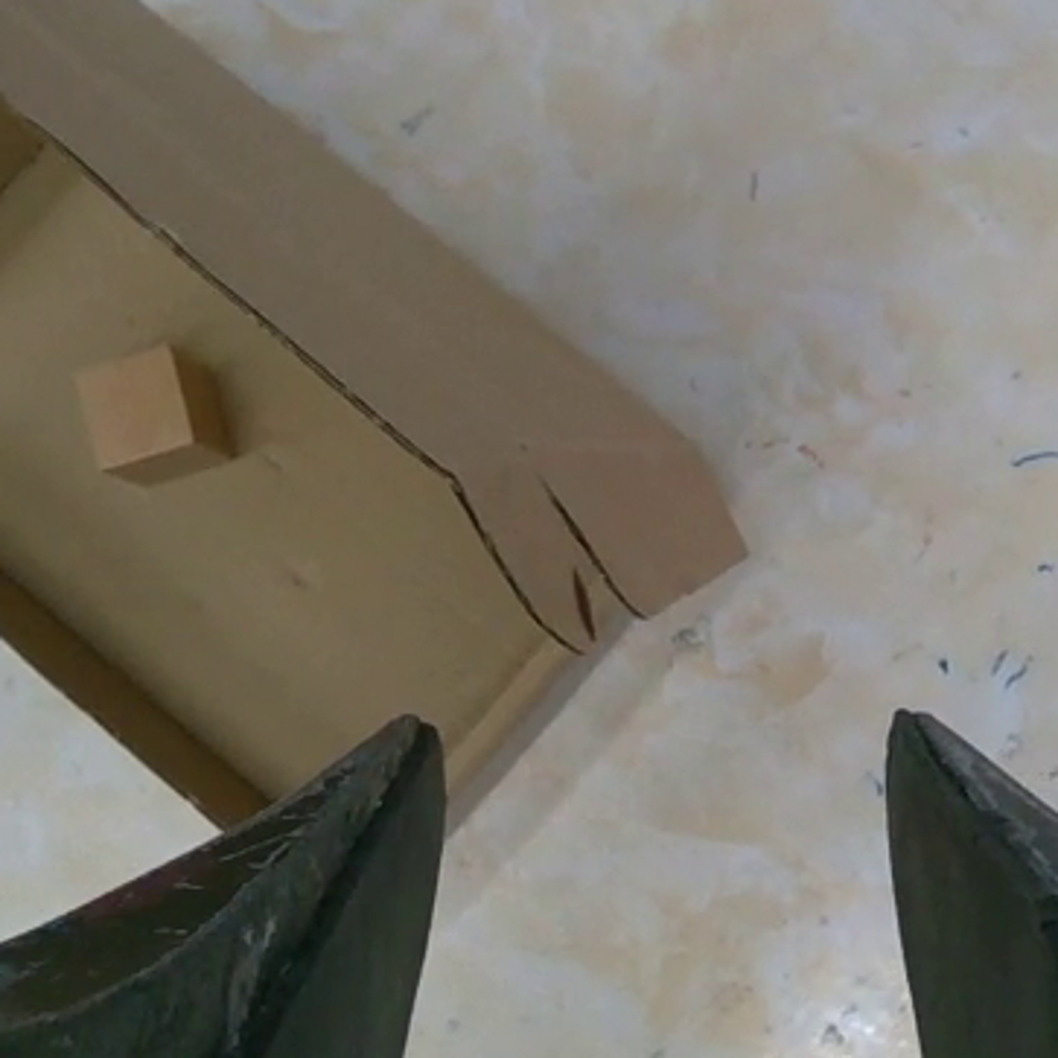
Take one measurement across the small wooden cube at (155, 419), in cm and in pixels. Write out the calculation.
Real span ≈ 3.1 cm
Edges: (136, 355), (174, 480)
Span in pixels = sqrt((174 - 136)^2 + (480 - 355)^2) = 131 px
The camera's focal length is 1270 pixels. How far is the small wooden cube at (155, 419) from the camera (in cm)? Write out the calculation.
Distance = focal length * real span / span in pixels = 1270 * 3.1 / 131 = 30.1 cm
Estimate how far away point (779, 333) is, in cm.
32.3
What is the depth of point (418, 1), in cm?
33.5
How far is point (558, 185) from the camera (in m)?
0.329
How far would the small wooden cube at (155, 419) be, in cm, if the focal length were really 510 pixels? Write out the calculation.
Distance = focal length * real span / span in pixels = 510 * 3.1 / 131 = 12.1 cm
